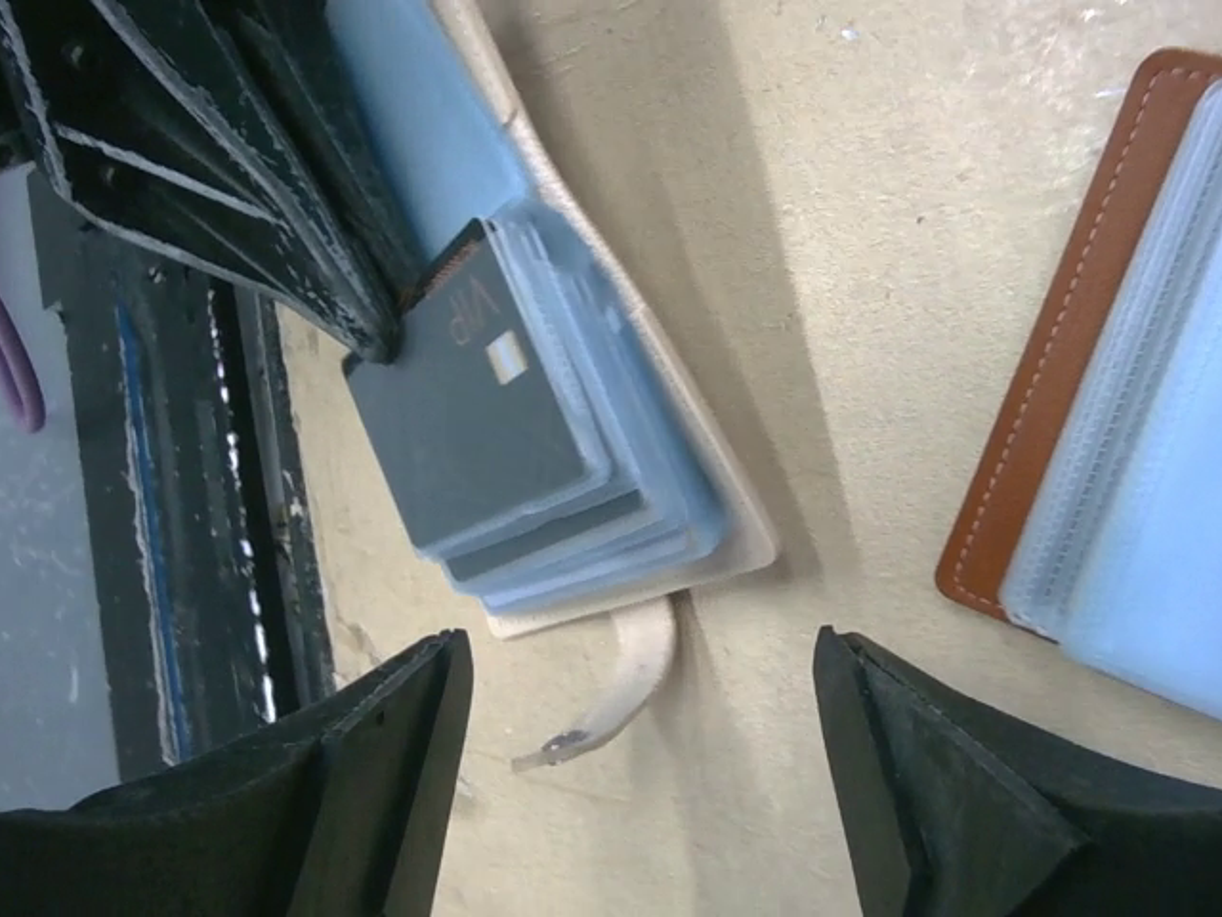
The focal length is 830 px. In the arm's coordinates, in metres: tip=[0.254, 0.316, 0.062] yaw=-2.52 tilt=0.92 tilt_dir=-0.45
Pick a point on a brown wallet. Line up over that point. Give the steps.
Brown wallet: pixel (1177, 75)
Where the gripper would land: (765, 631)
Offset right in the image ≈ 0.084 m
Offset up in the image ≈ 0.100 m
Image right, in the arm's axes = (cos(yaw), sin(yaw)) = (cos(-2.52), sin(-2.52)) = (-0.813, -0.582)
Image up, in the arm's axes = (-sin(yaw), cos(yaw)) = (0.582, -0.813)
Move = offset right * image right + offset up * image up = 0.084 * (-0.813, -0.582) + 0.100 * (0.582, -0.813) = (-0.010, -0.130) m
Goal = tip + move = (0.254, 0.316) + (-0.010, -0.130) = (0.244, 0.186) m
Distance to move = sqrt((-0.010)^2 + (-0.130)^2) = 0.130 m
Lined up before the move (within 0.02 m)? 0.130 >= 0.02, so no
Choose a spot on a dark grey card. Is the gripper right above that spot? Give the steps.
Dark grey card: pixel (474, 438)
Where the gripper would land: (765, 631)
Offset right in the image ≈ -0.050 m
Offset up in the image ≈ 0.044 m
Image right, in the arm's axes = (cos(yaw), sin(yaw)) = (cos(-2.52), sin(-2.52)) = (-0.813, -0.582)
Image up, in the arm's axes = (-sin(yaw), cos(yaw)) = (0.582, -0.813)
Move = offset right * image right + offset up * image up = -0.050 * (-0.813, -0.582) + 0.044 * (0.582, -0.813) = (0.066, -0.007) m
Goal = tip + move = (0.254, 0.316) + (0.066, -0.007) = (0.320, 0.309) m
Distance to move = sqrt(0.066^2 + (-0.007)^2) = 0.066 m
Lined up (within 0.02 m)? 0.066 >= 0.02, so no
